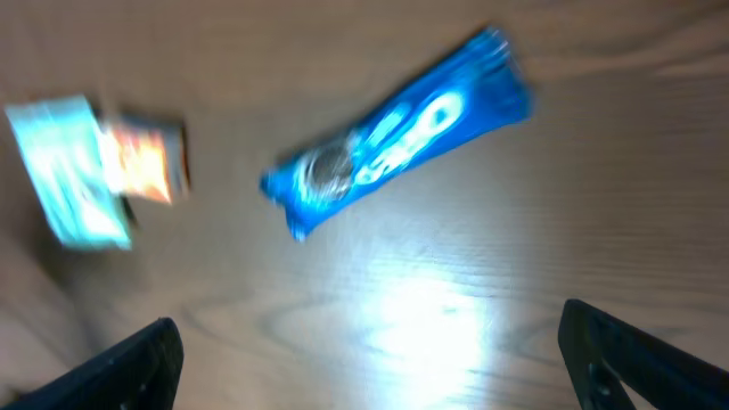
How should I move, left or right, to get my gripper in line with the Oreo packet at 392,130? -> Right.
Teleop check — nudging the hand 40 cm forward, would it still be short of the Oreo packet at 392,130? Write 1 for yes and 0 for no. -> 0
